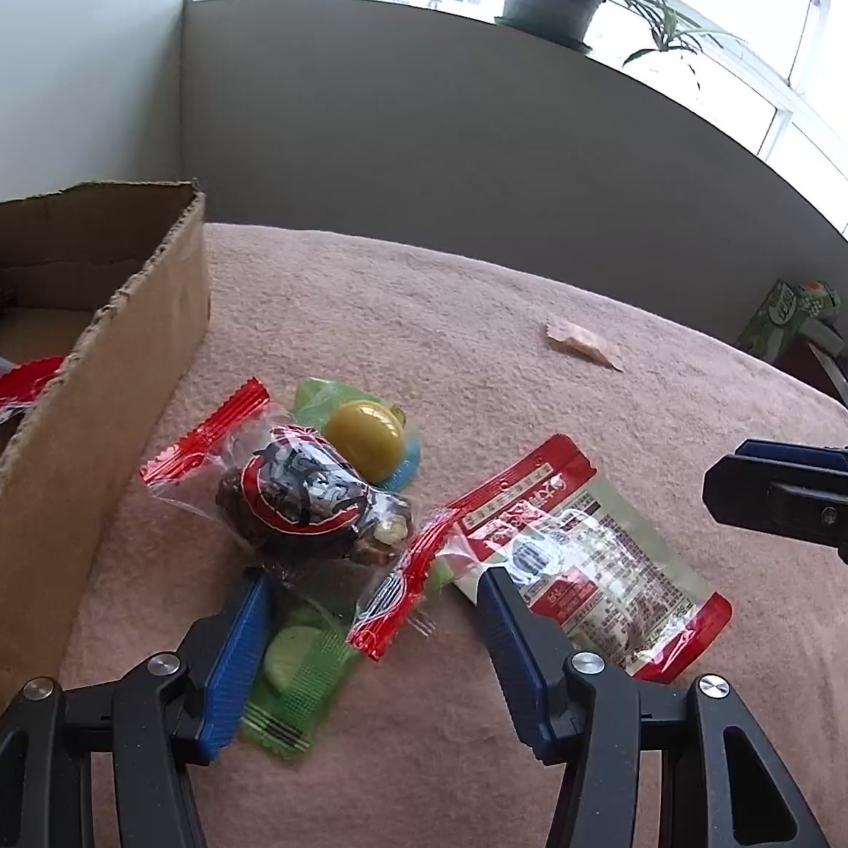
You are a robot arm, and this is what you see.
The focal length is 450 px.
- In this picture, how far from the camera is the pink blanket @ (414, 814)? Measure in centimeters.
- Maybe 8.8 cm.
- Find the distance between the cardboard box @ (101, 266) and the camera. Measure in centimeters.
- I'd say 15.9 cm.
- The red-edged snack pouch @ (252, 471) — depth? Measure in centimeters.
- 11.1 cm, roughly.
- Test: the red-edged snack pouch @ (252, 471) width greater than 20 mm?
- yes
